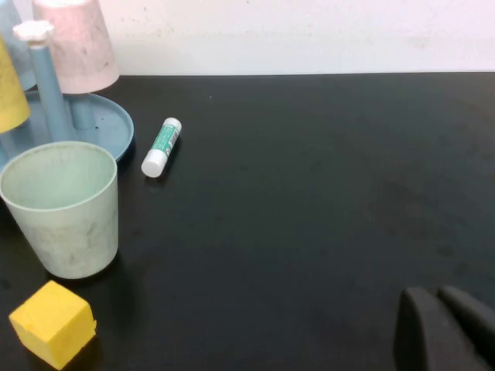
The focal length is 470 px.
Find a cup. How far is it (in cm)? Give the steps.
Location: (59, 185)
Endpoints: (59, 142), (59, 276)
Size in pixels = 276 - 142 = 134 px
Actual size ≈ 9.7 cm
Distance from the camera = focal length * actual size / size in pixels = 470 * 9.7 / 134 = 34.0 cm
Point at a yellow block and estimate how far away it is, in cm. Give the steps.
Location: (54, 324)
Endpoints: (30, 298), (81, 349)
Size in pixels = sqrt((81 - 30)^2 + (349 - 298)^2) = 72 px
Actual size ≈ 4.5 cm
Distance from the camera = focal length * actual size / size in pixels = 470 * 4.5 / 72 = 29.4 cm
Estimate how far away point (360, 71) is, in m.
0.66
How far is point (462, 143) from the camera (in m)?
0.51
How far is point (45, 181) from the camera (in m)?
0.34
